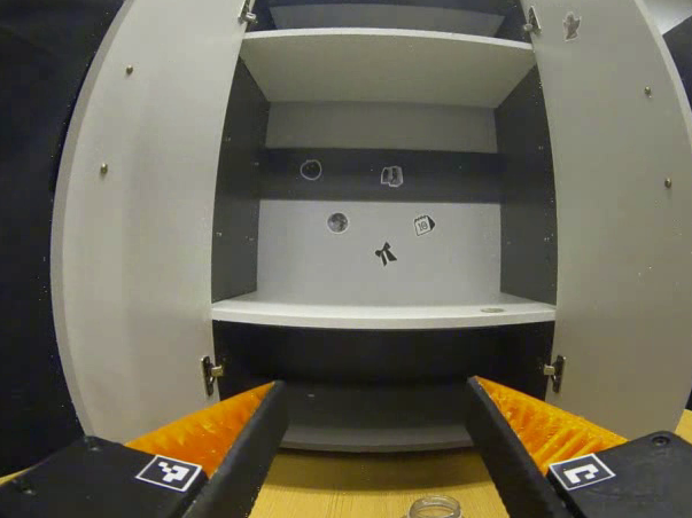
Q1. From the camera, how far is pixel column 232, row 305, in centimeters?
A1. about 48.6 centimeters

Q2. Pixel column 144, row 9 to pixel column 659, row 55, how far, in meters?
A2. about 0.440 meters

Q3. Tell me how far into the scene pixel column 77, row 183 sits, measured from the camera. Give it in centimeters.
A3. about 18.4 centimeters

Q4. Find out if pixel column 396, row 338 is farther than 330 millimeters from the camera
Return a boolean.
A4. true

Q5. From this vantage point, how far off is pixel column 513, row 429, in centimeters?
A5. about 10.2 centimeters

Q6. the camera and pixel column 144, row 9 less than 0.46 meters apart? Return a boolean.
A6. true

